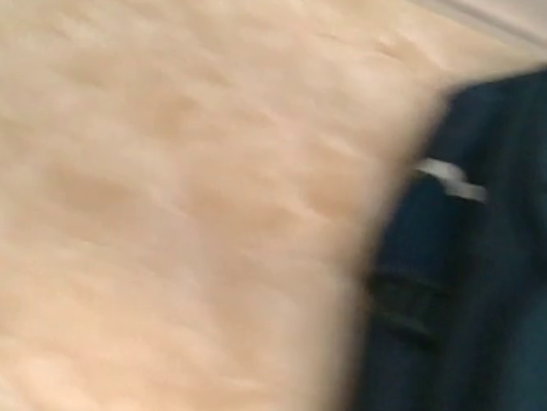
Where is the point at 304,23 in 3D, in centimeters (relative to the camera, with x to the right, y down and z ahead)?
(2.1, -12.9, 48.2)

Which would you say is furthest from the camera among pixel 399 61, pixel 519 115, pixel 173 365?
pixel 399 61

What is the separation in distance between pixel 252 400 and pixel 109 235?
12.1cm

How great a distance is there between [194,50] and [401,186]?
0.540ft

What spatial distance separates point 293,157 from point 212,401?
0.167 meters

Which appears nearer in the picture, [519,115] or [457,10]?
[519,115]

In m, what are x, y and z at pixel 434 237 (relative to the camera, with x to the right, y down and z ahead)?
(0.088, 0.018, 0.364)

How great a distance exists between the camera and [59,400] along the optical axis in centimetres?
30.5

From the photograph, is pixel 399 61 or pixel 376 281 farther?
pixel 399 61

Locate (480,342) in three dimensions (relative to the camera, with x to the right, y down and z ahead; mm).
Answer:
(93, 62, 293)

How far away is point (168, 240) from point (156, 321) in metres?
0.049

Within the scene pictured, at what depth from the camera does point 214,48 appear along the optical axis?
449 mm

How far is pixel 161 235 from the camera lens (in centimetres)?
36.6

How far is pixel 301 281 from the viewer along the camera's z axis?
1.224 feet

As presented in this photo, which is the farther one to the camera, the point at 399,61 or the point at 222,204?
the point at 399,61

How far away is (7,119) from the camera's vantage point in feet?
1.249

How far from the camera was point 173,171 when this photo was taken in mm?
390

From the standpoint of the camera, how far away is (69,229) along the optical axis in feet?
1.161

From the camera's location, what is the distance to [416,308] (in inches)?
13.13

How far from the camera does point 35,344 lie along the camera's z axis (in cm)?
31.6

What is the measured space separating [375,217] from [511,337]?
5.52 inches

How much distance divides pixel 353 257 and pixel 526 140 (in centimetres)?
11.6

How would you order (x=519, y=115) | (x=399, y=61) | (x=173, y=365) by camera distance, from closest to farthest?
(x=173, y=365)
(x=519, y=115)
(x=399, y=61)
